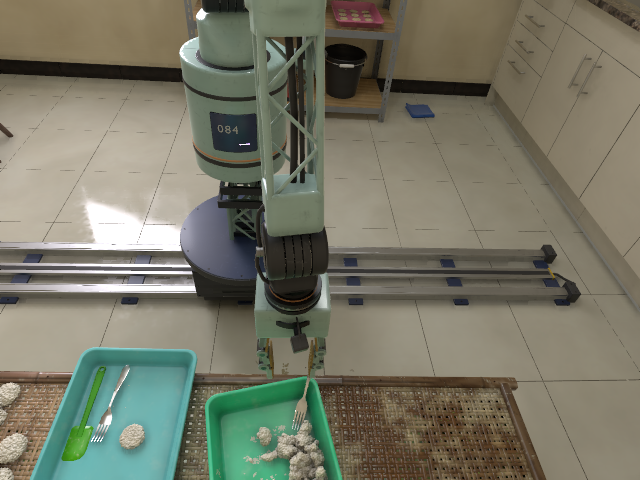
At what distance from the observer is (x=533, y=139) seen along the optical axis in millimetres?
2497

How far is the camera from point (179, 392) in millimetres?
1018

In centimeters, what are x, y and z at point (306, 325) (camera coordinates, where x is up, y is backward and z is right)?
(-13.5, -66.7, -2.1)

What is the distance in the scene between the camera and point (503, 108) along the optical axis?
2972 millimetres

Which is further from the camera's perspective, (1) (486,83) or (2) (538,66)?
(1) (486,83)

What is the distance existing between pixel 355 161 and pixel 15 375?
189.7cm

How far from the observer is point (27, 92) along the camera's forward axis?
108.63 inches

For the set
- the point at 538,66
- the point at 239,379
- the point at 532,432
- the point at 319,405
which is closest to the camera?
the point at 319,405

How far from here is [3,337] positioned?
151.1cm

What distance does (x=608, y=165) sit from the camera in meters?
1.916

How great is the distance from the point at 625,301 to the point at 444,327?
0.860 metres

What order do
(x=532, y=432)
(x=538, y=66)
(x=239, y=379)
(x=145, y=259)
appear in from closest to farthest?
1. (x=239, y=379)
2. (x=532, y=432)
3. (x=145, y=259)
4. (x=538, y=66)

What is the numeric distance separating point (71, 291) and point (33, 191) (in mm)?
773

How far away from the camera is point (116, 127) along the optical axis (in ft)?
8.333

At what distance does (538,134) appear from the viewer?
8.033ft

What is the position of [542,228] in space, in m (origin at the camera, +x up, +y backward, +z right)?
(0.059, -2.160, 1.135)

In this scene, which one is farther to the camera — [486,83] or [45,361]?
[486,83]

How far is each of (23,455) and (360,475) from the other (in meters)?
0.726

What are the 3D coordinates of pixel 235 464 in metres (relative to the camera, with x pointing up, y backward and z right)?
(-0.484, -0.913, -0.182)

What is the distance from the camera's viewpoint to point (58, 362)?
146.0cm

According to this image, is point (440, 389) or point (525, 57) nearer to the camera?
point (440, 389)

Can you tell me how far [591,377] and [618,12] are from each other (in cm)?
153.5

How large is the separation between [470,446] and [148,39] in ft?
9.765
